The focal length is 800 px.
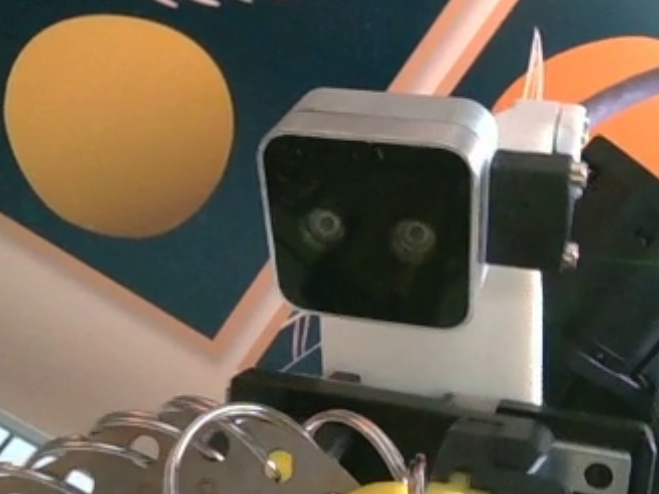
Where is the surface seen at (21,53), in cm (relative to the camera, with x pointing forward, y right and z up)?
(62.4, -23.3, 14.8)

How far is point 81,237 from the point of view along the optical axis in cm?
66.9

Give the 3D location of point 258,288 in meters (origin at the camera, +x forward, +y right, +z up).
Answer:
(0.676, -0.059, -0.034)

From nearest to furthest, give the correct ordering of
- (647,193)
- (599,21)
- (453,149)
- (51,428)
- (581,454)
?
(453,149) < (581,454) < (647,193) < (599,21) < (51,428)

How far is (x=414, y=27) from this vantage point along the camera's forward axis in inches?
23.61

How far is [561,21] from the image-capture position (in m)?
0.59

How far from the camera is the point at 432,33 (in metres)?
0.60

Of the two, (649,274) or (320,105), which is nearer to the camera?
(320,105)

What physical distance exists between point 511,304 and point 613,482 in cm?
4.4

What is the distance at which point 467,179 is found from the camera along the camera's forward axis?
0.478 ft

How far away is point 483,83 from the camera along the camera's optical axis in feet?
2.00

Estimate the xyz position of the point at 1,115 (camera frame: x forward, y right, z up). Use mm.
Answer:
(640, -254, 103)

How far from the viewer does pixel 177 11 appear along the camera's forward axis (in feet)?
1.99

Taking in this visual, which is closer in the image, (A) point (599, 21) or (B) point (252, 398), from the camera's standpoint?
(B) point (252, 398)

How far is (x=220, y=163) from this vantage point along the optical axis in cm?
64.3

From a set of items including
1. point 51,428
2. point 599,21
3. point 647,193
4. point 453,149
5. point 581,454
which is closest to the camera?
point 453,149

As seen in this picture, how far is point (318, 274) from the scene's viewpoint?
0.17 metres

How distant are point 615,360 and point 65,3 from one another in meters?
0.52

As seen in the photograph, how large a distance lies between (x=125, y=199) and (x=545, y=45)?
0.35 meters

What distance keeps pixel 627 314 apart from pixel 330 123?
120 millimetres

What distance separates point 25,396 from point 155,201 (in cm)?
20.2

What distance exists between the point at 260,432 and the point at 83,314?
57.3 cm

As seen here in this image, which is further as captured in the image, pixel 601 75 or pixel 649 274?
pixel 601 75
